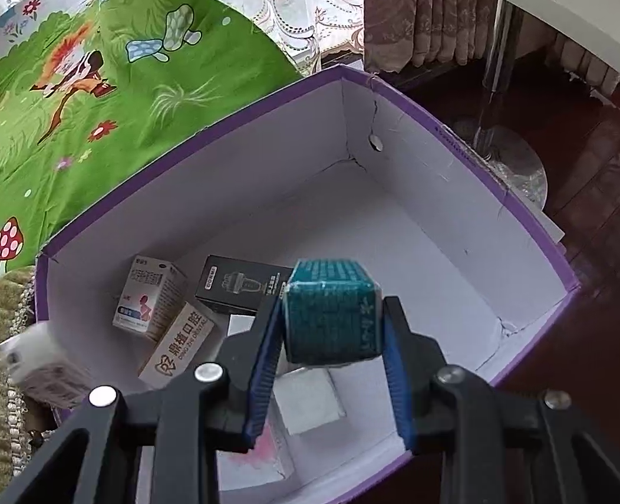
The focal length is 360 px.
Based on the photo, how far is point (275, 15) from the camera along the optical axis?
714 millimetres

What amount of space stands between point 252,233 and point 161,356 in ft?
0.461

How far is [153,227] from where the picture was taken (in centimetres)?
28.9

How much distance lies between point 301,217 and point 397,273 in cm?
10.3

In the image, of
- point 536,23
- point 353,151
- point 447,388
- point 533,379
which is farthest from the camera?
point 536,23

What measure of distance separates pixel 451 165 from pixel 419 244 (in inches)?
3.71

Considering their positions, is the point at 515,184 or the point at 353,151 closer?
the point at 353,151

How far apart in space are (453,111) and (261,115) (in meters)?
0.928

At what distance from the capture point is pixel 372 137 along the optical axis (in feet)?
1.009

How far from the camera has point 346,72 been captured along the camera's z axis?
25.9 cm

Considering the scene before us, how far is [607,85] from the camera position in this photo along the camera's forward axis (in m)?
0.833

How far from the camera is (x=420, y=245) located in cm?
30.6

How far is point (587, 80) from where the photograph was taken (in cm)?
88.6

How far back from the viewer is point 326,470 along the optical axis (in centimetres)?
23.8

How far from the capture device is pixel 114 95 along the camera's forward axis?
1.067 ft

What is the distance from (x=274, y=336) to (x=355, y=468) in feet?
0.575

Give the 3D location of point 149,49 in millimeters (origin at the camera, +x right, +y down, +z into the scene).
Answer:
(-176, -209, 316)

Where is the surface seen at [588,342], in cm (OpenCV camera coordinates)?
(71.8, 26.3, 72.6)

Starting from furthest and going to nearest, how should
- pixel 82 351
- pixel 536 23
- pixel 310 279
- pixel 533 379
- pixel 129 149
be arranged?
1. pixel 536 23
2. pixel 533 379
3. pixel 129 149
4. pixel 82 351
5. pixel 310 279

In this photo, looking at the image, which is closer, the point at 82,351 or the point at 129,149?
the point at 82,351

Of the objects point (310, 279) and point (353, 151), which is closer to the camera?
point (310, 279)

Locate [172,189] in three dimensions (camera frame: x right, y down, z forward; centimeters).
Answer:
(-10.9, -4.7, 27.1)
